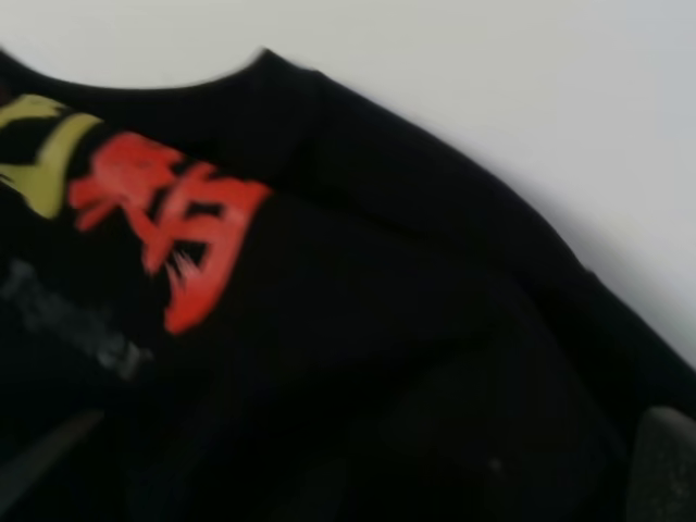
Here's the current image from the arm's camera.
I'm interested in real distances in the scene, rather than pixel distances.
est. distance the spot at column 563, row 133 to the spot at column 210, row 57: 12 centimetres
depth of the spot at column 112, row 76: 23 centimetres
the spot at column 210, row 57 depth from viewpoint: 23 centimetres
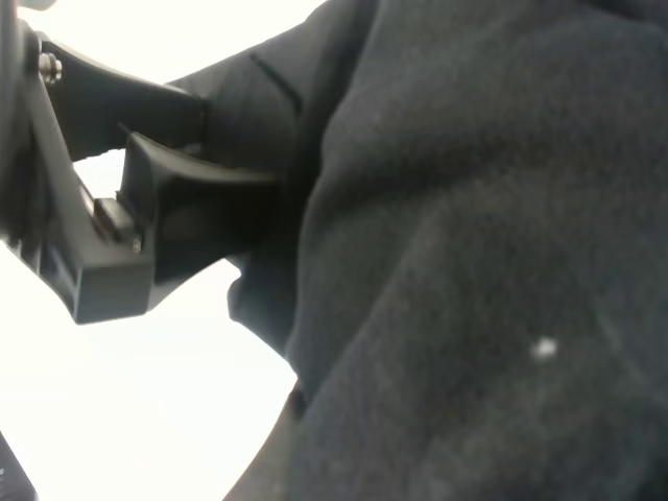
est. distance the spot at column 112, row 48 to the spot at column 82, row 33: 3 centimetres
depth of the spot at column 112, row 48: 35 centimetres
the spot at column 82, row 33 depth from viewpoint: 37 centimetres
